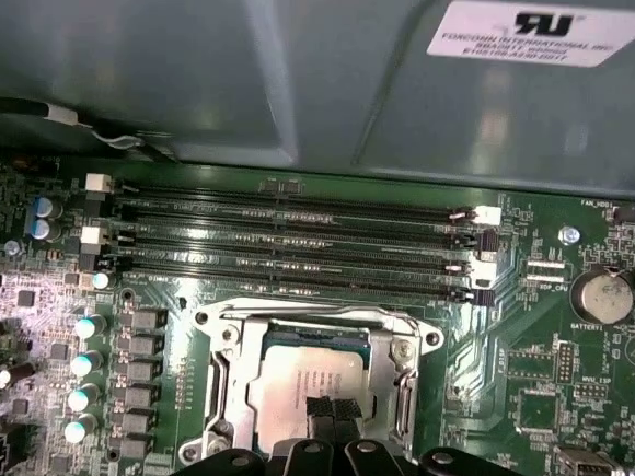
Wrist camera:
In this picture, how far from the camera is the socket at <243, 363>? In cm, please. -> 16.8
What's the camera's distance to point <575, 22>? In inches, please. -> 2.6
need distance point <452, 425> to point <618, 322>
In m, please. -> 0.079
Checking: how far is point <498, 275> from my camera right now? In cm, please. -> 17.8
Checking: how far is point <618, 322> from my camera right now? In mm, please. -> 177
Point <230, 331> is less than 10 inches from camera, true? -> Yes
